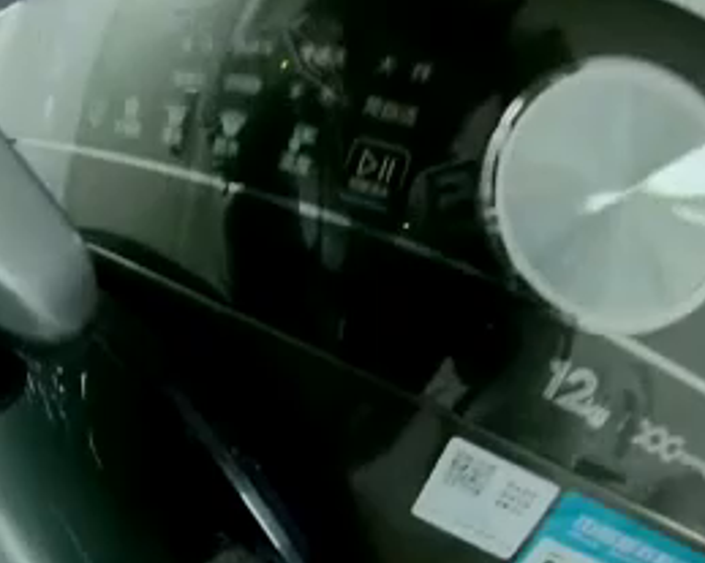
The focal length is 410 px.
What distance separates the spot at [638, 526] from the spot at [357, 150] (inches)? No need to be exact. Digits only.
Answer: 6
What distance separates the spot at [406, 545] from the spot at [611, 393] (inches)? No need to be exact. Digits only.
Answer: 3
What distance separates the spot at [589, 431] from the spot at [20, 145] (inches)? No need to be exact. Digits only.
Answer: 12
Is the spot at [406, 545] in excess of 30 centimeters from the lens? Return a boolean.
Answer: false
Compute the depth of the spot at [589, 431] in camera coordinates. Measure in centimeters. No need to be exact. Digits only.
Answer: 11
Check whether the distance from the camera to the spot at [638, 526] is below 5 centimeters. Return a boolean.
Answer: false
